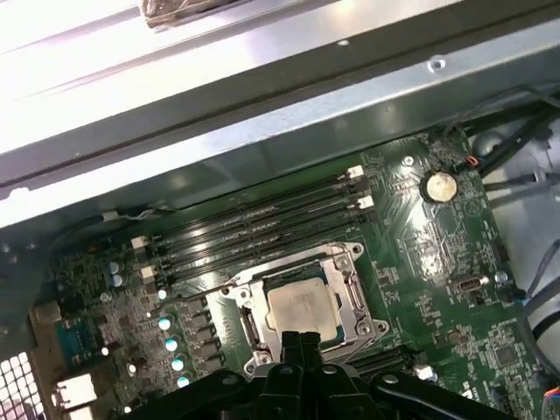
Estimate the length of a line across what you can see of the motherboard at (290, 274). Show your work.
Actual size ~ 31.4 cm
Edges: (53, 273), (511, 275)
Apparent size = sqrt((511 - 53)**2 + (275 - 273)**2) = 458 px
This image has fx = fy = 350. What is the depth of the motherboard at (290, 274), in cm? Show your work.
Distance = focal length * actual size / apparent size = 350 * 31.4 / 458 = 24.0 cm
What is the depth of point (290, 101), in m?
0.090
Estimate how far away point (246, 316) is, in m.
0.234
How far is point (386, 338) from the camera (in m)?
0.235
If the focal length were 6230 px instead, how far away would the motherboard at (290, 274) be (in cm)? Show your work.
Distance = focal length * actual size / apparent size = 6230 * 31.4 / 458 = 427.1 cm
